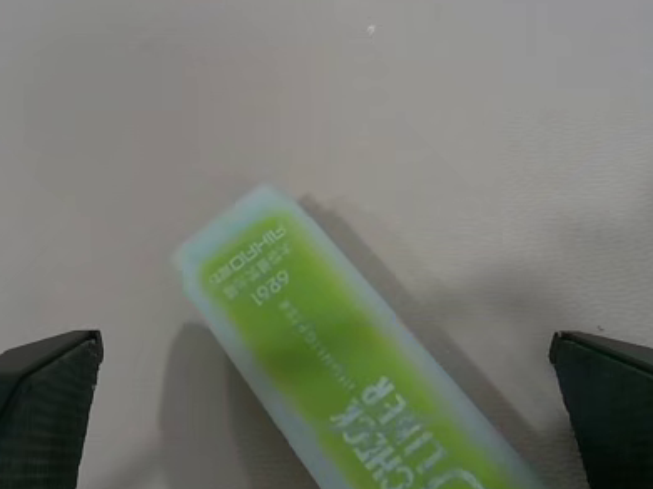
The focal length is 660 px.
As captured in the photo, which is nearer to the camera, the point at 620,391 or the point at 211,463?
the point at 620,391

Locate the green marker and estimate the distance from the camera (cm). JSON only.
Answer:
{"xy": [364, 456], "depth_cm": 9.0}

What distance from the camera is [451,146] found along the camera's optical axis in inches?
4.85

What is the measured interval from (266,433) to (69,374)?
0.127ft

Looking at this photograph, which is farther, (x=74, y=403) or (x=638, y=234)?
(x=638, y=234)

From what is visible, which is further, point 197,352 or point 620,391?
point 197,352

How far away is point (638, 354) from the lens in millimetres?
84

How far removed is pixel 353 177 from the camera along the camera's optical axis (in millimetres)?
126

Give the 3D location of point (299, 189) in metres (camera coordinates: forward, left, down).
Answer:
(0.127, 0.005, -0.010)

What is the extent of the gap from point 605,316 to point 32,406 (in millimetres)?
86

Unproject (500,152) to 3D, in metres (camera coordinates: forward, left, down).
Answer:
(0.121, -0.031, -0.016)

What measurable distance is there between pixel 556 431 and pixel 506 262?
0.03 metres

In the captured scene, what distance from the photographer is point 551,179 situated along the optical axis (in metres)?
0.12

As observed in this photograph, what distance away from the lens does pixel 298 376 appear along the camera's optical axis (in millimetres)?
97

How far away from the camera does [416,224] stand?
12.0 centimetres

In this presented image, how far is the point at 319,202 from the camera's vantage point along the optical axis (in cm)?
12.6

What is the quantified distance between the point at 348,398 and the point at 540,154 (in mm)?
57

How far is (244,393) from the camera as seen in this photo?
0.375 ft
